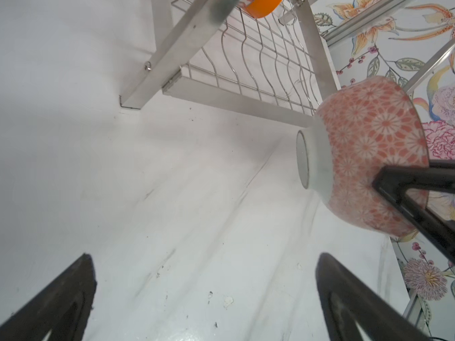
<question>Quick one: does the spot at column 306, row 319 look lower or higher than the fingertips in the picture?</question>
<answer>Lower</answer>
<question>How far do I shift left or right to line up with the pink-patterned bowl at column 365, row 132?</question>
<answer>Right: 4 in</answer>
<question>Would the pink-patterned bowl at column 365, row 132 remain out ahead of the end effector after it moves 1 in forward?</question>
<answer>Yes</answer>
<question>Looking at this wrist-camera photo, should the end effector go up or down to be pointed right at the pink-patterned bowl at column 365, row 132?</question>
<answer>Up</answer>
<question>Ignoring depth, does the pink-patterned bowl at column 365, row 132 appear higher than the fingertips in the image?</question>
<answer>Yes</answer>
